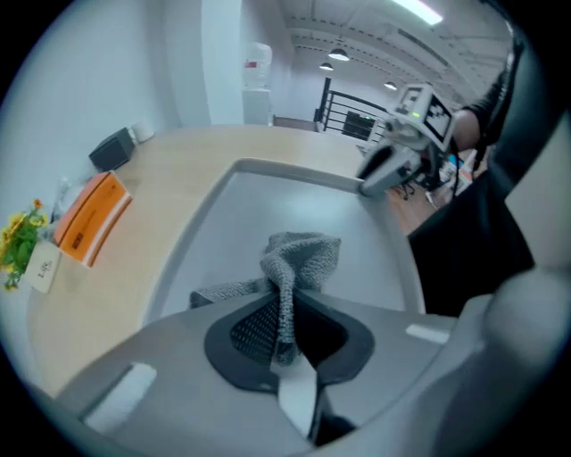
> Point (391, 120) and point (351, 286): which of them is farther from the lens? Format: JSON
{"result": "point (391, 120)"}
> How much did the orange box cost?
I can't tell its price from the photo.
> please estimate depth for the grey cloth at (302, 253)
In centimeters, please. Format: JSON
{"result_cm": 11.7}
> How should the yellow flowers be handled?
Gently, without crushing the petals
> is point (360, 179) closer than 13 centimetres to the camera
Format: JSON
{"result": false}
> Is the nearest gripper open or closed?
Closed on something
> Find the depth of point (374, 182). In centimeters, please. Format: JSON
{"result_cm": 18.3}
